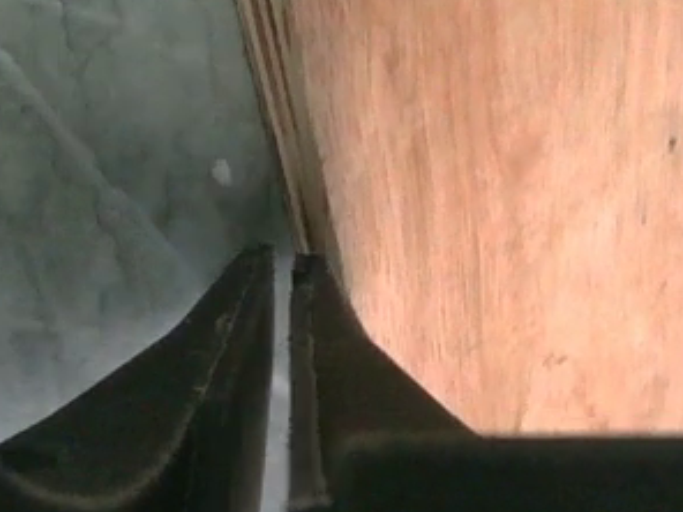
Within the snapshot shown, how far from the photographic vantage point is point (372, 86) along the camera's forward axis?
5.67 inches

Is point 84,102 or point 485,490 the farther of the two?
point 84,102

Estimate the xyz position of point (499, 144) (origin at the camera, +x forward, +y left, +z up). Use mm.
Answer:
(165, -26, 19)

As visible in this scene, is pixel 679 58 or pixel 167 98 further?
pixel 679 58

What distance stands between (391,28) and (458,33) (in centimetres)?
1.3

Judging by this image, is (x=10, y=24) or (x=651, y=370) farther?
(x=651, y=370)

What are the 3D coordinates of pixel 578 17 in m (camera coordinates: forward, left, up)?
(0.163, -0.039, 0.039)

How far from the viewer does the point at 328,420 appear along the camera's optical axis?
0.09 meters

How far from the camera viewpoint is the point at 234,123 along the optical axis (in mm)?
140

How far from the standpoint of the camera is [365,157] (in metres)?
0.15

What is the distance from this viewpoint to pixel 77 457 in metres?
0.08

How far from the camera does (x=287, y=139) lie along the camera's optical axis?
144 mm

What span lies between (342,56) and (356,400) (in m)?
0.06

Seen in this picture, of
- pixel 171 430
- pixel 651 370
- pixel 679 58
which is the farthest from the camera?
pixel 651 370

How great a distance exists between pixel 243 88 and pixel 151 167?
0.02 meters

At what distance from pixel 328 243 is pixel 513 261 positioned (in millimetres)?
41

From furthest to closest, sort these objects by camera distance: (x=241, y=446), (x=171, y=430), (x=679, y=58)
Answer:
(x=679, y=58) > (x=241, y=446) > (x=171, y=430)

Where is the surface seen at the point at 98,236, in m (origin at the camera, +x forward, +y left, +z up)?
(0.135, 0.033, 0.003)

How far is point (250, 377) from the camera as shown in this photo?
12.4 cm

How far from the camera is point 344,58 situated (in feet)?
0.46

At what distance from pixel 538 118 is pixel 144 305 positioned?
72 millimetres

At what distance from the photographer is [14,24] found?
114mm

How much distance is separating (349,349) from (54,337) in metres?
0.05
